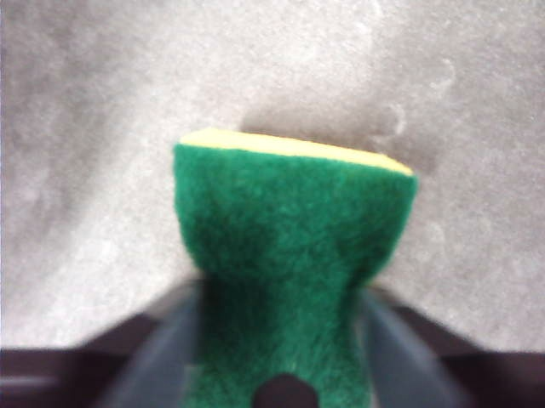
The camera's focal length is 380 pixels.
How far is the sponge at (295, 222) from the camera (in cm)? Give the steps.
Physical size ≈ 7.8 cm
Opposite edges: (295, 139), (295, 375)
Apparent size = 375 − 139 = 236 px
Depth = focal length × physical size ÷ apparent size = 380 × 7.8 ÷ 236 = 12.6 cm
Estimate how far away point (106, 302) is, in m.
0.152
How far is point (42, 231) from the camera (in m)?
0.153
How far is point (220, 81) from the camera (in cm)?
14.4
